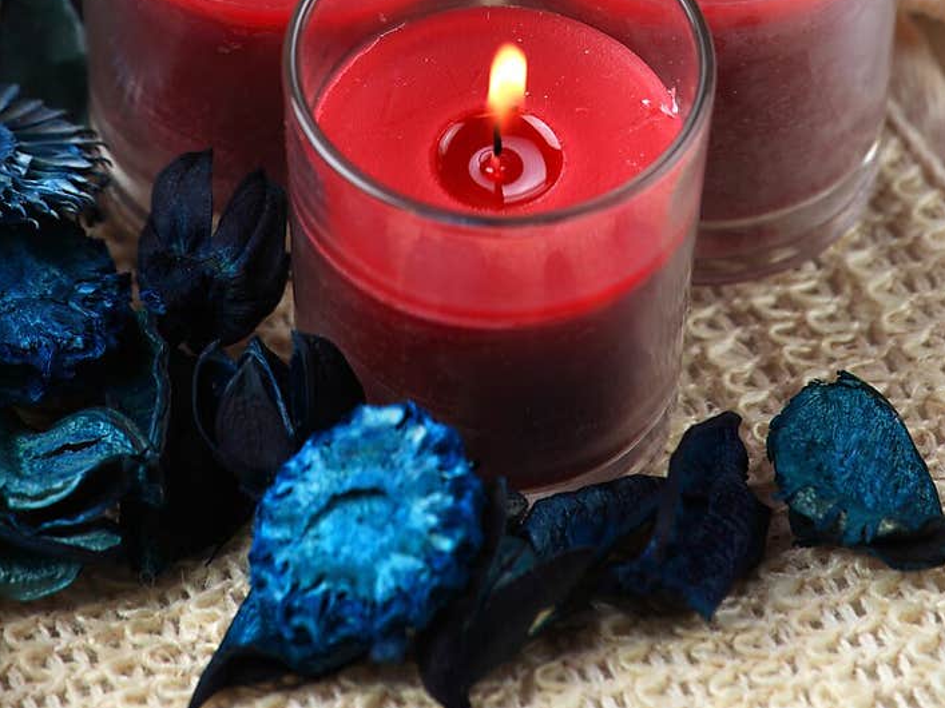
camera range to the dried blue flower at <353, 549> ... 378 mm
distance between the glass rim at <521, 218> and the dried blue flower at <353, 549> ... 44 mm
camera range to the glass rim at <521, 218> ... 371 mm
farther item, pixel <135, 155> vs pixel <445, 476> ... pixel <135, 155>
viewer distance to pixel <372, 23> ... 404 mm
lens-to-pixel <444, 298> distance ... 381 mm
